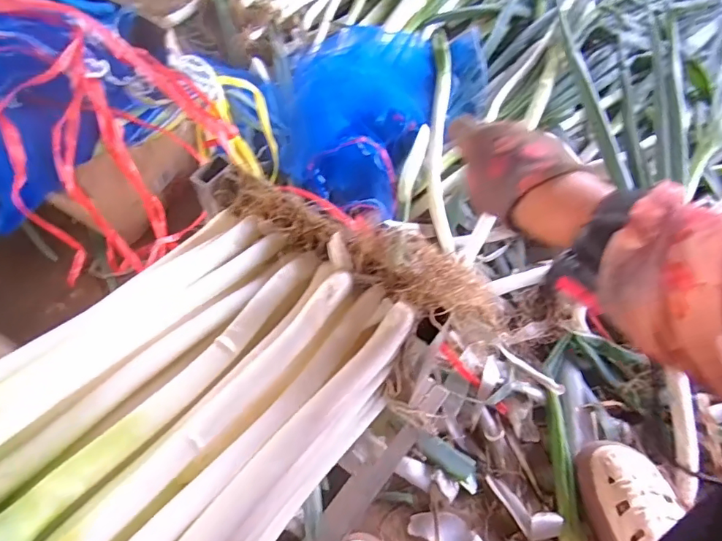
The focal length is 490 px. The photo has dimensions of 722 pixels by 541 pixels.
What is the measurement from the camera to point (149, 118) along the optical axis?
68.5cm

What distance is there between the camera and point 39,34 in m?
0.640

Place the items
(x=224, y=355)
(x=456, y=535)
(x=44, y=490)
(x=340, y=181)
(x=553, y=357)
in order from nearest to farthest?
1. (x=44, y=490)
2. (x=224, y=355)
3. (x=456, y=535)
4. (x=553, y=357)
5. (x=340, y=181)

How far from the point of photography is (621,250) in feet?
0.975

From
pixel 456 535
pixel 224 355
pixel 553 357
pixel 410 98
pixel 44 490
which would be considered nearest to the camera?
pixel 44 490

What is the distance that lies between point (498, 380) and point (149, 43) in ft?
2.499

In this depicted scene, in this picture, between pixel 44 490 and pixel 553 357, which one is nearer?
pixel 44 490

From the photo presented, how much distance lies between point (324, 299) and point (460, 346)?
0.387 metres

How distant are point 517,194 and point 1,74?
2.185ft

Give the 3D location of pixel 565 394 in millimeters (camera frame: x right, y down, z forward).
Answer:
(297, 180, 710)

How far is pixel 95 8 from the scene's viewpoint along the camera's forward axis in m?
0.743

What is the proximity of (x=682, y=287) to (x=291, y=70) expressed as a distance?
91.9 cm

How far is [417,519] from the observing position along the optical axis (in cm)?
65.0

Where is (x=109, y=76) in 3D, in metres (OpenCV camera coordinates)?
(-0.349, -0.270, 0.678)

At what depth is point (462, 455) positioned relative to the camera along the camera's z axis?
2.222ft

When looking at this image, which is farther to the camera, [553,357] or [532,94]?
[532,94]

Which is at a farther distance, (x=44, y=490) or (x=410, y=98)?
(x=410, y=98)

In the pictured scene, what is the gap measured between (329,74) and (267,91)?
193 mm

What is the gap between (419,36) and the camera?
1.048 metres

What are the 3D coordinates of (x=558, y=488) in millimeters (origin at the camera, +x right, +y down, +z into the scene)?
(264, 291, 654)

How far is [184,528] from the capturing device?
0.312 metres

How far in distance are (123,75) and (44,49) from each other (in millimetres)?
96

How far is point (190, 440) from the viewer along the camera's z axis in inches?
13.16
